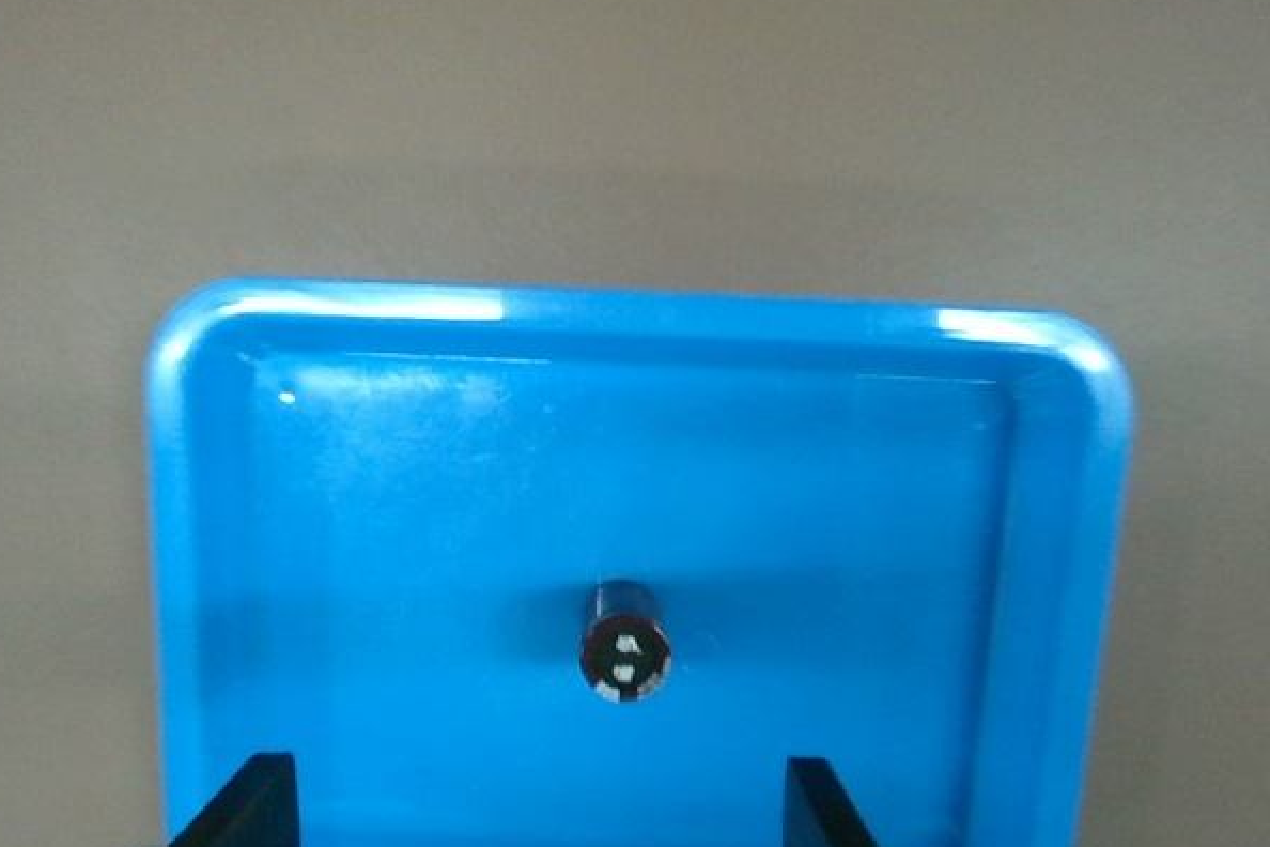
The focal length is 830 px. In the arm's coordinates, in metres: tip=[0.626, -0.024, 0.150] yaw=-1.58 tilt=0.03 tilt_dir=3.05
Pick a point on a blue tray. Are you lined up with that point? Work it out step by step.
Blue tray: at (858, 497)
Going straight down, the gripper lands at: (566, 608)
Gap right in the picture ≈ 0.110 m
Gap up in the picture ≈ 0.041 m
Picture right, in the arm's axes = (cos(yaw), sin(yaw)) = (cos(-1.58), sin(-1.58)) = (-0.009, -1.000)
Picture up, in the arm's axes = (-sin(yaw), cos(yaw)) = (1.000, -0.009)
Move = gap right × picture right + gap up × picture up = 0.110 × (-0.009, -1.000) + 0.041 × (1.000, -0.009) = (0.040, -0.110) m
Target = tip + move = (0.626, -0.024) + (0.040, -0.110) = (0.666, -0.134) m
Distance to move = √(0.040² + (-0.110)²) = 0.117 m
Lined up (within 0.02 m)? 0.117 ≥ 0.02, so no
